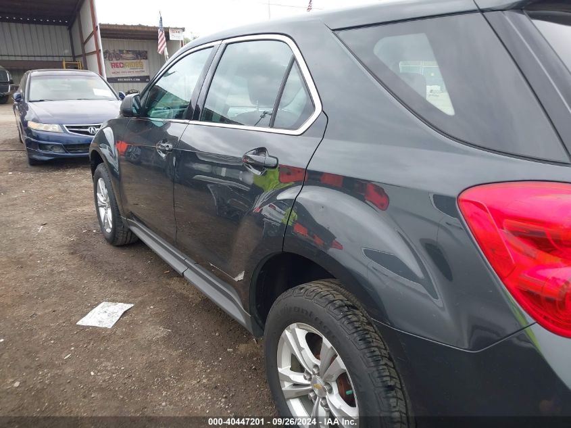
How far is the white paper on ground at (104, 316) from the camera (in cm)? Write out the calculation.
Edges: (76, 323), (133, 305)
Physical span ≈ 41.3 cm
Apparent span = √((133 - 76)² + (323 - 305)²) = 60 px
Focal length ≈ 420 px
Distance = focal length · physical span / apparent span = 420 · 41.3 / 60 = 289.1 cm
